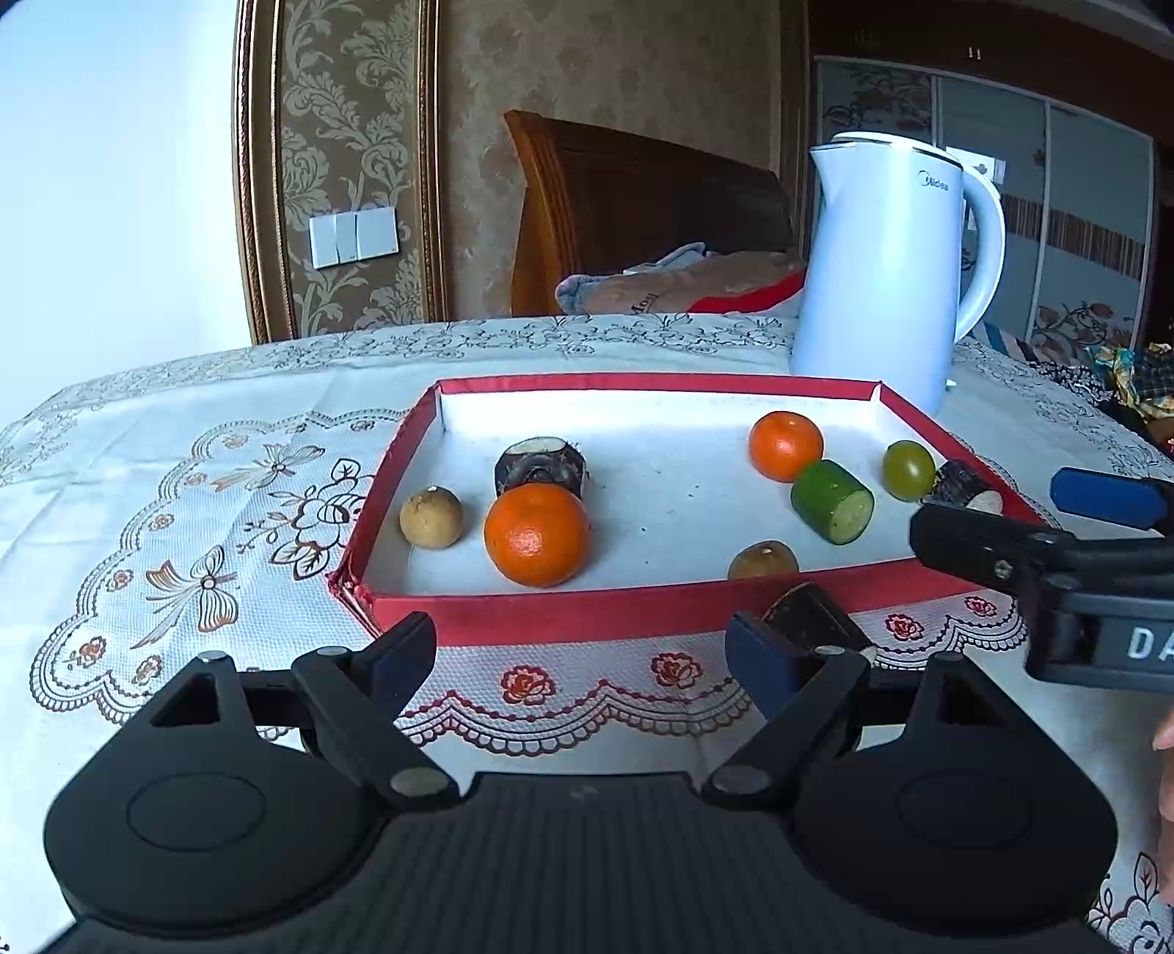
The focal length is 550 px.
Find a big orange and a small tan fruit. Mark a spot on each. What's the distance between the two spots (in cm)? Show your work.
Big orange: at (536, 528), depth ≈ 20.7 cm
Small tan fruit: at (430, 518), depth ≈ 22.8 cm
Difference across the image ≈ 4.7 cm
Depth difference = 22.8 - 20.7 = 2.1 cm
Distance = √(difference across the image² + depth difference²) = √(4.7² + 2.1²) = 5.1 cm
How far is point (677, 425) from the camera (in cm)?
35.2
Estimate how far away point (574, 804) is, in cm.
5.6
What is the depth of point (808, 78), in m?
2.453
